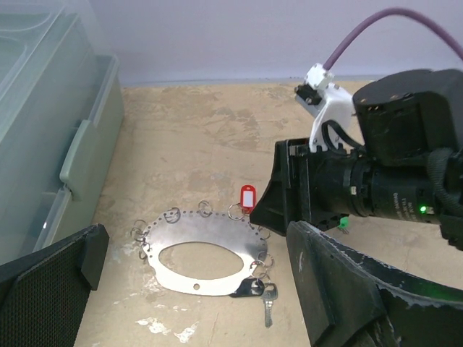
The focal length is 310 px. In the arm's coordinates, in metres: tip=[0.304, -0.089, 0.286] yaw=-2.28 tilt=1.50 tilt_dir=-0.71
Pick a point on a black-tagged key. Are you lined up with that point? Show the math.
Black-tagged key: at (252, 288)
Spot straight below the gripper: (211, 337)
Error right in the image ≈ 0.052 m
Error up in the image ≈ 0.056 m
Image right, in the arm's axes = (cos(yaw), sin(yaw)) = (cos(-2.28), sin(-2.28)) = (-0.651, -0.759)
Image up, in the arm's axes = (-sin(yaw), cos(yaw)) = (0.759, -0.651)
Move = error right × image right + error up × image up = 0.052 × (-0.651, -0.759) + 0.056 × (0.759, -0.651) = (0.009, -0.076) m
New position = tip + move = (0.304, -0.089) + (0.009, -0.076) = (0.313, -0.165) m
Distance to move = √(0.009² + (-0.076)²) = 0.077 m
Lined up (within 0.02 m)? 0.077 ≥ 0.02, so no
